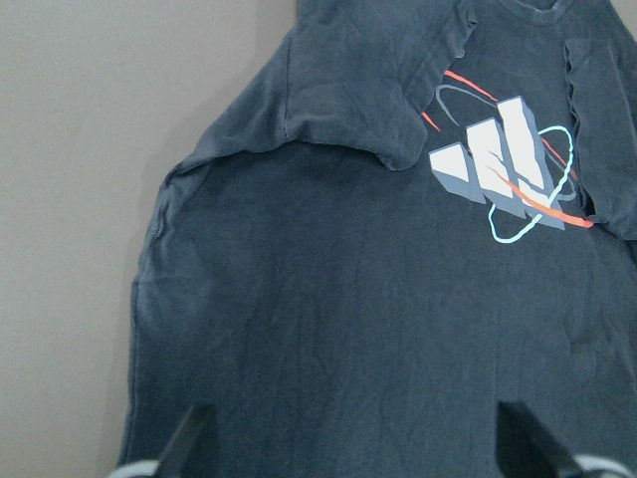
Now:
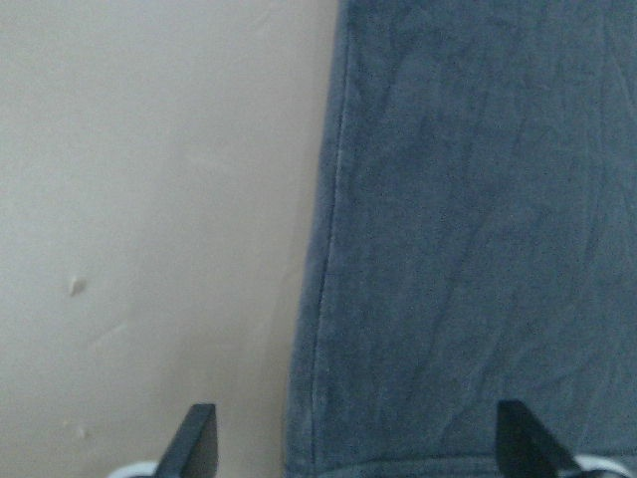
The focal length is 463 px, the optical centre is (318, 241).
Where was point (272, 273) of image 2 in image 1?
out of view
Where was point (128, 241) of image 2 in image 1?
out of view
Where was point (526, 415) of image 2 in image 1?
on the gripper
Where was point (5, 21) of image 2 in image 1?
out of view
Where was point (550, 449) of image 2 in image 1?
on the gripper
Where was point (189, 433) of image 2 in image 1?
on the gripper
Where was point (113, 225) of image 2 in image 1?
out of view
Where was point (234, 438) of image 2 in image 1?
out of view
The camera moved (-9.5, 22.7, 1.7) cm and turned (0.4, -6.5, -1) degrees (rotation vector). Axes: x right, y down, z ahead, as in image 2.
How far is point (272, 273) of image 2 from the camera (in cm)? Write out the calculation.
Same point in image 1: out of view, so can't triangulate
Depth by eye: about 21.8 cm
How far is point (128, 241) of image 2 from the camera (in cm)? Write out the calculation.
Same point in image 1: out of view, so can't triangulate
Depth by eye: about 20.1 cm
